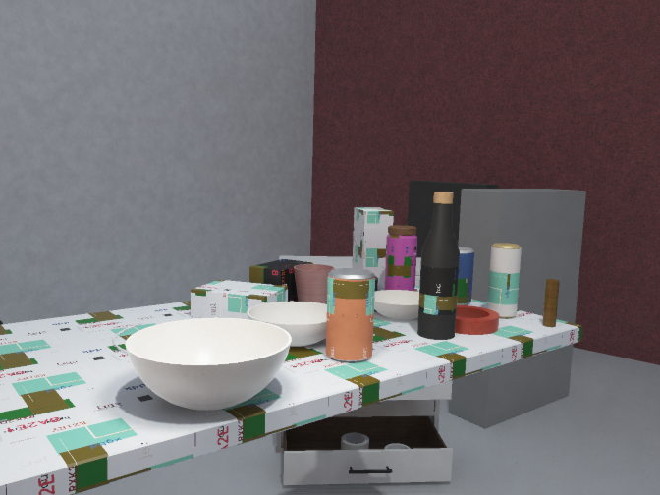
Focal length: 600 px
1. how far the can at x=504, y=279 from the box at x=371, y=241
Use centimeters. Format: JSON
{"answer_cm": 31.1}
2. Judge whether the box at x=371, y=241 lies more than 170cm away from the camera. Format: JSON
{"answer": false}
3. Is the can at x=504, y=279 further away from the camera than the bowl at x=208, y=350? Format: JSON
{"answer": true}
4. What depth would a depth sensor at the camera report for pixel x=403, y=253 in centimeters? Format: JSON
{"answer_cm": 116.6}
